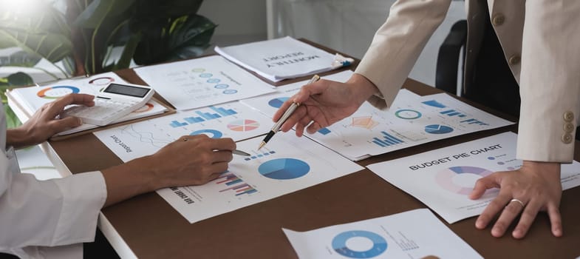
- The black pen seen at (284, 117) — real length (cm)?
- 13 cm
- Between the document with blue circle graph seen at (260, 177) and the stack of papers seen at (72, 86), which is nearer the lens?
- The document with blue circle graph
- Quick one: depth of the black pen seen at (284, 117) (cm)?
- 133 cm
